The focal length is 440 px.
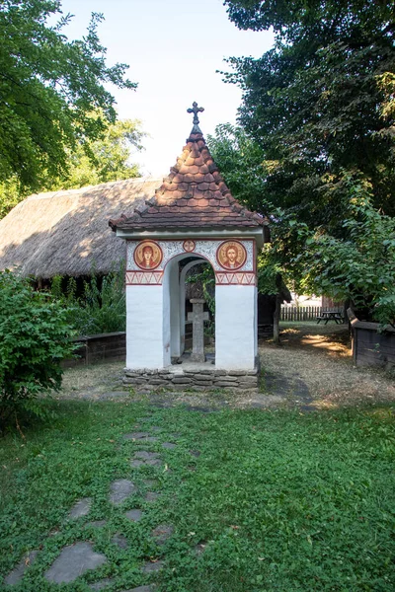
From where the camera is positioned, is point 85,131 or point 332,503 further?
point 85,131

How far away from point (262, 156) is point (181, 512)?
1269 centimetres

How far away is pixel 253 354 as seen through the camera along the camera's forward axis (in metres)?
7.85

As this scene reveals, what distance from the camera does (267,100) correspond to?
45.2 feet

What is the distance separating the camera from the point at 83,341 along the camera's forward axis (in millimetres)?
10406

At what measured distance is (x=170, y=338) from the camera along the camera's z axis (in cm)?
930

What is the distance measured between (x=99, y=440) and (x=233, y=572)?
2627 millimetres

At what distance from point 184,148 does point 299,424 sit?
6.12 meters

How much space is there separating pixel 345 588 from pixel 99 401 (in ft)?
16.7

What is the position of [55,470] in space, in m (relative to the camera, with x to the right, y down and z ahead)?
(-1.30, 1.60, 4.05)

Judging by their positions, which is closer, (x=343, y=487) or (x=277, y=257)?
(x=343, y=487)

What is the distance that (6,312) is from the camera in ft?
16.5

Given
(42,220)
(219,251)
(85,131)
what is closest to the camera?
(219,251)

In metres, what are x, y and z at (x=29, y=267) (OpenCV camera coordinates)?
(-6.08, -1.02, 15.97)

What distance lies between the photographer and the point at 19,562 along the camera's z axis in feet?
8.99

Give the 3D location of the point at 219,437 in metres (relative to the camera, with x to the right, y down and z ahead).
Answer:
(0.25, 1.61, 5.03)

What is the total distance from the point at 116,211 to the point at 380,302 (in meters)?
13.1

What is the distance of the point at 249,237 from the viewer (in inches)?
310

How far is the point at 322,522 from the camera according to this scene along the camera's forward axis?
3.14 metres

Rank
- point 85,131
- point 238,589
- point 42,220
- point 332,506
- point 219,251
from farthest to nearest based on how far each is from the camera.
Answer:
point 42,220 > point 85,131 > point 219,251 > point 332,506 > point 238,589

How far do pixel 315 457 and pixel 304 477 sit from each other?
560 millimetres

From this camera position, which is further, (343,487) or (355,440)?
(355,440)

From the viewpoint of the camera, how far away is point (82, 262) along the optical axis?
576 inches
